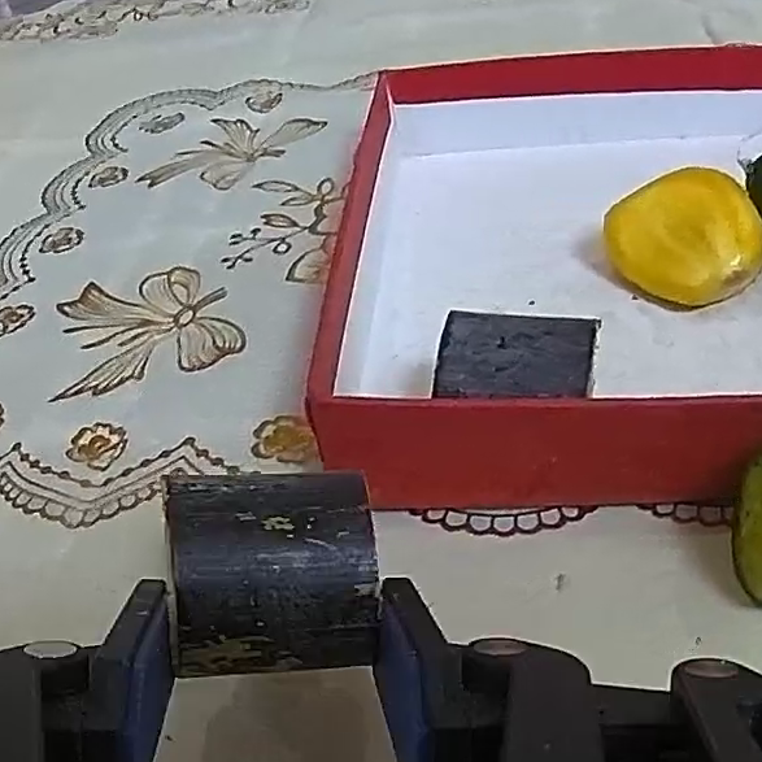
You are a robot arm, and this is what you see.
If this photo were rotated a full 360 degrees, would the yellow fruit at 688,242 end up to the left or right of the dark block at 487,353? Return JSON.
=> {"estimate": "right"}
If someone blew on the yellow fruit at 688,242 from the side facing the middle of the photo, which way would it drift in the image, right or left? Return JSON.
=> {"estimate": "right"}
